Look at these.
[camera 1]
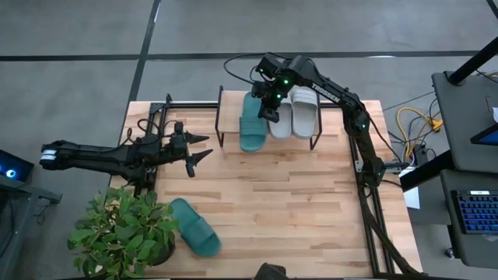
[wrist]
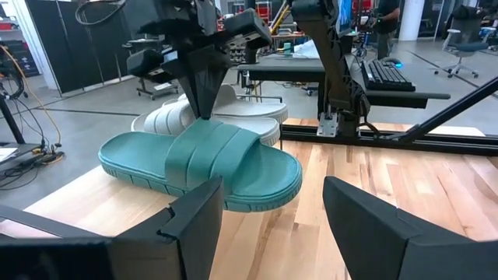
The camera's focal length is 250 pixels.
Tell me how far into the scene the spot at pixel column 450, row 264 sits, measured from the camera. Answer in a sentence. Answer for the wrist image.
The camera's distance to the spot at pixel column 450, row 264 comes out to 5 centimeters.
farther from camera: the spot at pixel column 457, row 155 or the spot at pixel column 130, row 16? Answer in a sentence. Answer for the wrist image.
As for the spot at pixel column 457, row 155 and the spot at pixel column 130, row 16, the farther away is the spot at pixel column 457, row 155.
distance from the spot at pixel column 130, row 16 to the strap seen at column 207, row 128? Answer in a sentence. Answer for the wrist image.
Going straight from the spot at pixel column 130, row 16 to the strap seen at column 207, row 128 covers 14 centimeters.
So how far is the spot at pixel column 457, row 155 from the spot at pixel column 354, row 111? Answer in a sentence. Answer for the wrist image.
A string stretched from the spot at pixel column 457, row 155 to the spot at pixel column 354, row 111 would measure 27 centimeters.
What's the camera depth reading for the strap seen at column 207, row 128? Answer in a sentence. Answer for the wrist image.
Relative to the camera, the strap seen at column 207, row 128 sits at a depth of 29 centimeters.
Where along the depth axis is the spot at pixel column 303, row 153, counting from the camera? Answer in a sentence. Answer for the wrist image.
In camera coordinates, the spot at pixel column 303, row 153 has a depth of 66 centimeters.
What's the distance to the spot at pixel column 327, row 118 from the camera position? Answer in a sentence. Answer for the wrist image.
Measured from the camera, the spot at pixel column 327, row 118 is 72 centimeters away.
